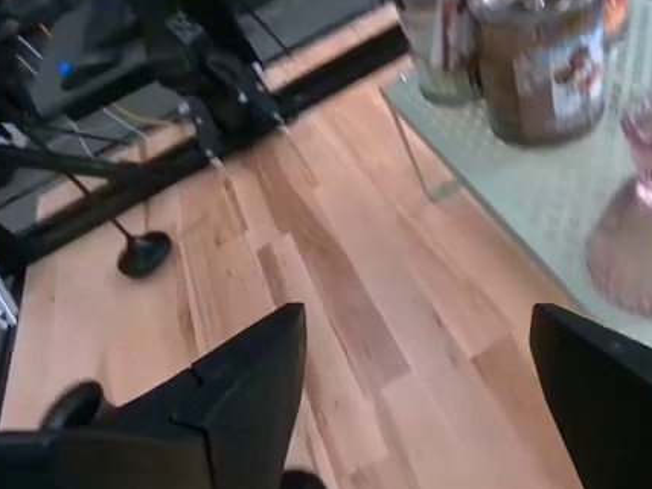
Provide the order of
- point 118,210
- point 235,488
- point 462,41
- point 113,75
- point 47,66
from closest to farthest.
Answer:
point 235,488 → point 462,41 → point 118,210 → point 113,75 → point 47,66

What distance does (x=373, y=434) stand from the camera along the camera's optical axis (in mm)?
378

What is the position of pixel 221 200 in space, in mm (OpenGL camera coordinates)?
(-135, 59, -669)

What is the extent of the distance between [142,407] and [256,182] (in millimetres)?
609

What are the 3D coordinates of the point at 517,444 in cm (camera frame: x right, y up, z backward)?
(13.2, -13.7, -32.8)

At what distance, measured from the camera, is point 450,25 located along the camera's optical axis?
0.320 metres

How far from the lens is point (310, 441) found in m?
0.397

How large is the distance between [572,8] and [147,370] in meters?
0.485

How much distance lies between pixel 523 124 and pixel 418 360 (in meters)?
0.206

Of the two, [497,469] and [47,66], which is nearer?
[497,469]

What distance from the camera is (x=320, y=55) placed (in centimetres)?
82.0

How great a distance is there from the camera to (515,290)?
1.321 feet

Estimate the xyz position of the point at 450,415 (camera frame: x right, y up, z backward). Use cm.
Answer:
(9.3, -12.7, -36.1)

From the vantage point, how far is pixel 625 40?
34.0 centimetres

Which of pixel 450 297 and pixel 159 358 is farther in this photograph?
pixel 159 358

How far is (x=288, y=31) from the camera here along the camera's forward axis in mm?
3093

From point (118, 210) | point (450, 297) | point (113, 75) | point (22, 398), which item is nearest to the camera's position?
point (450, 297)

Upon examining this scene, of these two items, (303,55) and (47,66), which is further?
(47,66)

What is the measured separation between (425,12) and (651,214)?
20.6cm

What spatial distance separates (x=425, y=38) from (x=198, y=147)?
1.627 feet

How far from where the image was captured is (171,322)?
0.554 m

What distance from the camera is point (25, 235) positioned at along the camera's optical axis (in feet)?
2.501

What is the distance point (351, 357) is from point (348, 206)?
7.49 inches
